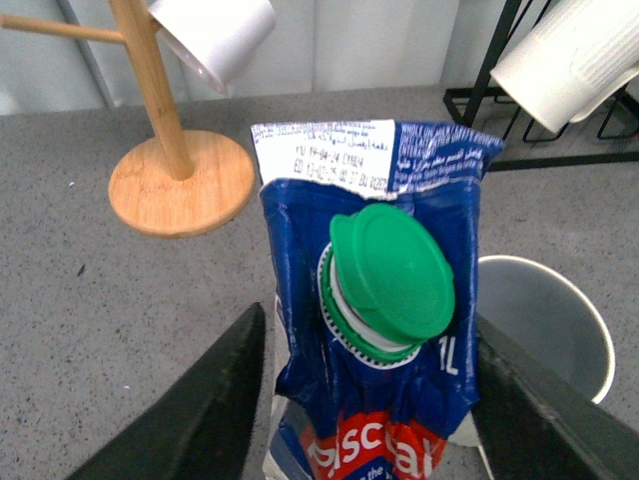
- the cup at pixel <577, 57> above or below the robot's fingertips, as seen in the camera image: above
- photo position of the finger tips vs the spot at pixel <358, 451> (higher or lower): higher
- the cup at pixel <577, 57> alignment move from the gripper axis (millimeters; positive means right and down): 187, -41
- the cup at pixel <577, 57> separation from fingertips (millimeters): 317
